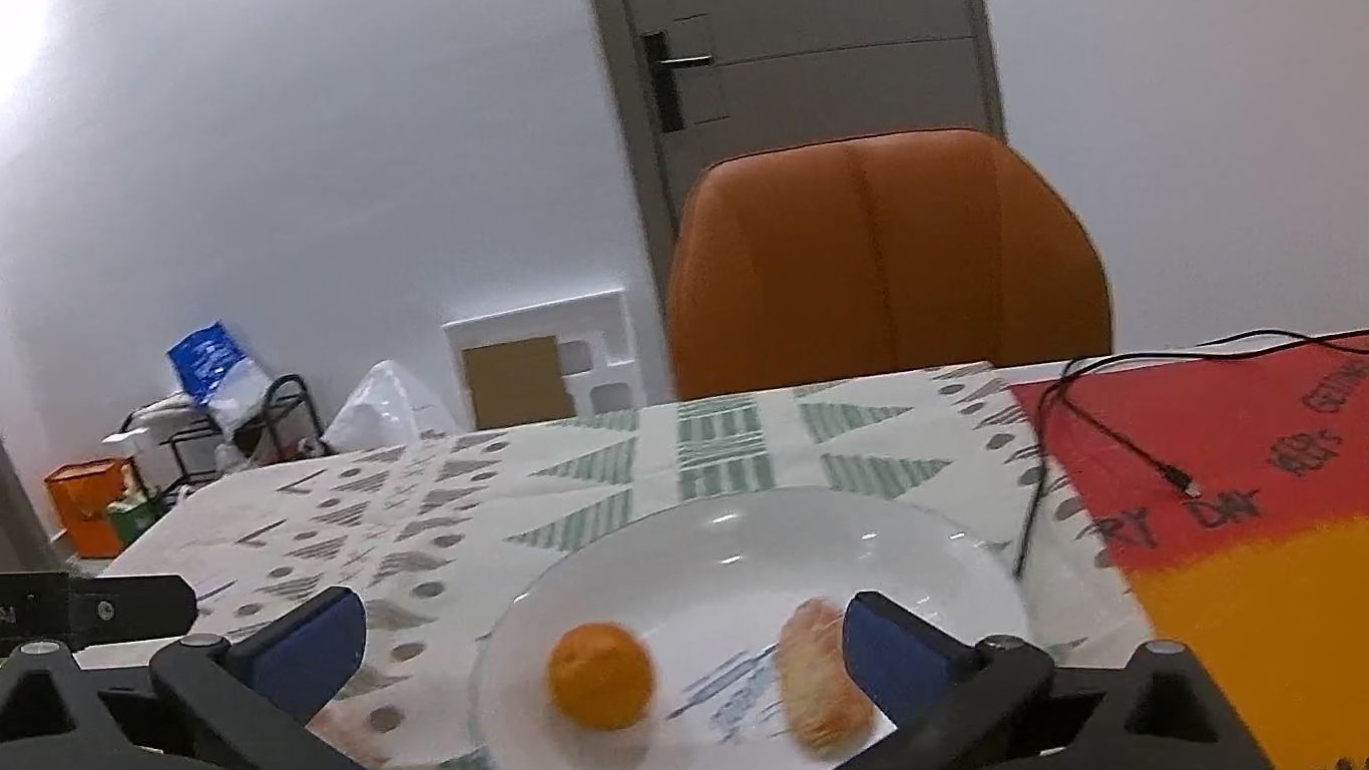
How far would I have to move to get from the plate at pixel x=704, y=579 to the orange at pixel x=597, y=670 in a straight line? [centimeters] A rough figure will do.
Approx. 9 cm.

Set the gripper width for the orange at pixel x=597, y=670: how wide is it? [centimeters] A rough figure will do.
Approx. 4 cm.

